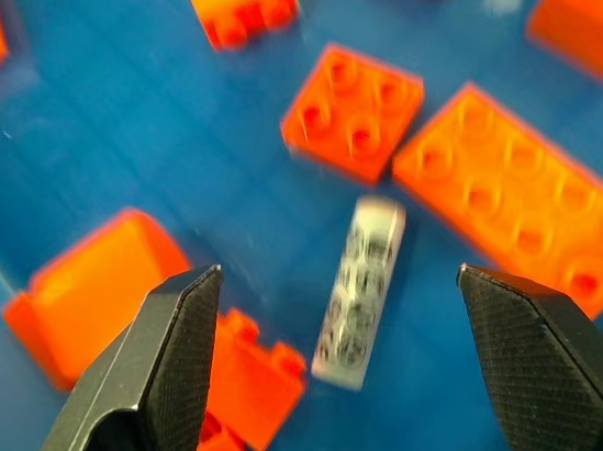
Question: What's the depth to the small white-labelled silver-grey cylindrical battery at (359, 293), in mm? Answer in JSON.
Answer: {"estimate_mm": 115}

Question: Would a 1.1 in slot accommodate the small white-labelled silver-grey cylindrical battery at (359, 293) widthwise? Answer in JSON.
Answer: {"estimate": true}

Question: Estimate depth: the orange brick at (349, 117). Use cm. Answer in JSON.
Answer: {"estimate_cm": 12.6}

